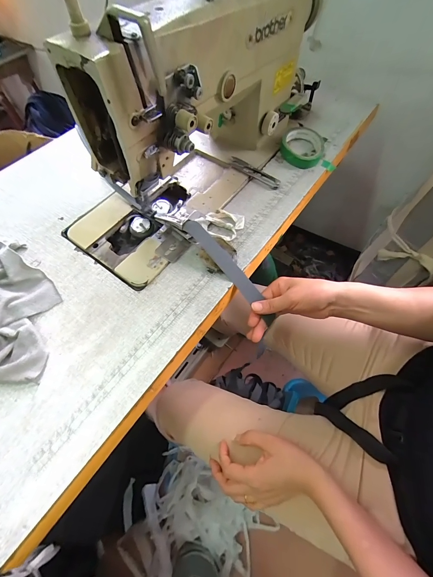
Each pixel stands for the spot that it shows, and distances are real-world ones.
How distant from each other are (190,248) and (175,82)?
215 mm

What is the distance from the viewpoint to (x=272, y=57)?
40.5 cm

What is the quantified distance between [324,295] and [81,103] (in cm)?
39.2

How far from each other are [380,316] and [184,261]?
0.303m

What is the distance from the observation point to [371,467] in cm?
38.5

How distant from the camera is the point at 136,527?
82.0cm

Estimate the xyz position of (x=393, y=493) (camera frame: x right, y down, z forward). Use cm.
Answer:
(23.3, 26.9, 36.1)

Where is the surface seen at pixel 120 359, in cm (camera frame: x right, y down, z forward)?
(-12.2, 9.0, 34.6)

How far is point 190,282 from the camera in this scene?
0.398 meters

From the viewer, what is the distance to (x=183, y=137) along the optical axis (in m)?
0.320

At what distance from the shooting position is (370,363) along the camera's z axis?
0.460 m

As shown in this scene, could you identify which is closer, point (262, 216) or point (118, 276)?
point (118, 276)

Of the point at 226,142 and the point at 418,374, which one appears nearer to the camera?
the point at 418,374

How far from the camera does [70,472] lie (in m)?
0.293

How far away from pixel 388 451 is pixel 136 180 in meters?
0.500

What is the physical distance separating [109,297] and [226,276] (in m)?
0.173

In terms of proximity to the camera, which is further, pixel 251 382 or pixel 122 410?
pixel 251 382

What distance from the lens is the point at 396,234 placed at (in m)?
0.739

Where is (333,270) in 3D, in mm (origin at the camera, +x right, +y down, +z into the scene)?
(509, -81, 1142)

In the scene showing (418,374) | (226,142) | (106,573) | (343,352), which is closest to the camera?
(418,374)

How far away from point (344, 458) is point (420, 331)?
220 mm

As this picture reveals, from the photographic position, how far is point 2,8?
3.416ft

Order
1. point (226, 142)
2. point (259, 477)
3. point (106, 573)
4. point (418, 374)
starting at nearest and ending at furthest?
point (259, 477) → point (418, 374) → point (226, 142) → point (106, 573)
